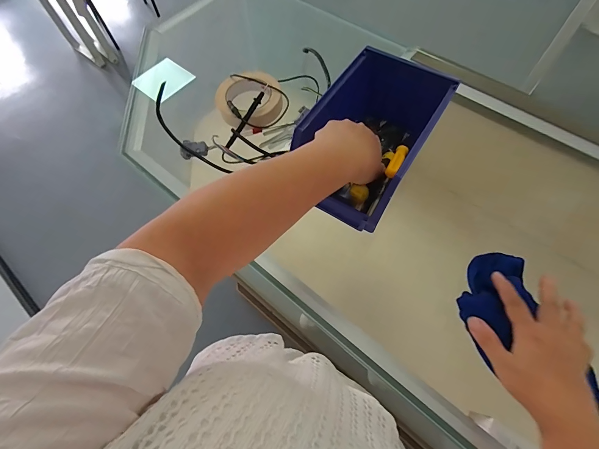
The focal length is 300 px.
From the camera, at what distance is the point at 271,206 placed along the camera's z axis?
10.49 inches

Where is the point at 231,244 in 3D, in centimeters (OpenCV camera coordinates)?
(-5.7, 1.7, 25.3)

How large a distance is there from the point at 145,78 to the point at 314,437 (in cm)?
65.4

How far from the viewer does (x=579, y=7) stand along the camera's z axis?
3.761 feet

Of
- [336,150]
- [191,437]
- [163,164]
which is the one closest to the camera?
[191,437]

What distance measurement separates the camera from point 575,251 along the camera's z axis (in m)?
0.660

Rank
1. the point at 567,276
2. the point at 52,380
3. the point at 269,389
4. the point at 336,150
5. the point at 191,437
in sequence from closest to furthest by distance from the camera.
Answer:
the point at 52,380
the point at 191,437
the point at 269,389
the point at 336,150
the point at 567,276

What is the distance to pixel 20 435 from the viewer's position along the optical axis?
0.135 meters

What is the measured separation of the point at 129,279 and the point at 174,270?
0.028 meters

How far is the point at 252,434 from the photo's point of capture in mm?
191

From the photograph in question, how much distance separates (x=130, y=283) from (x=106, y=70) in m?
2.272

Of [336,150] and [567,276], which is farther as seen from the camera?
[567,276]

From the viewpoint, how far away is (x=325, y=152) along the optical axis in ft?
0.937

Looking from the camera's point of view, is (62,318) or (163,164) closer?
(62,318)

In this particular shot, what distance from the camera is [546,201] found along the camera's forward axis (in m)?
0.682

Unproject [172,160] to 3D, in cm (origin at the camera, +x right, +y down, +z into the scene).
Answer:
(-24.6, -12.5, 58.6)

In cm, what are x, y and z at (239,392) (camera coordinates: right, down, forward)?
(-4.2, 11.8, 21.4)

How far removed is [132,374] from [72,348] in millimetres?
34

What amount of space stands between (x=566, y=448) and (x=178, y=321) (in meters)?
0.338

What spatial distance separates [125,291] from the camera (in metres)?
0.191

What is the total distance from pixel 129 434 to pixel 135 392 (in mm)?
21

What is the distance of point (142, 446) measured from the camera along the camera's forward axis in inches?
6.68

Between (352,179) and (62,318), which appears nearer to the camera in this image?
(62,318)
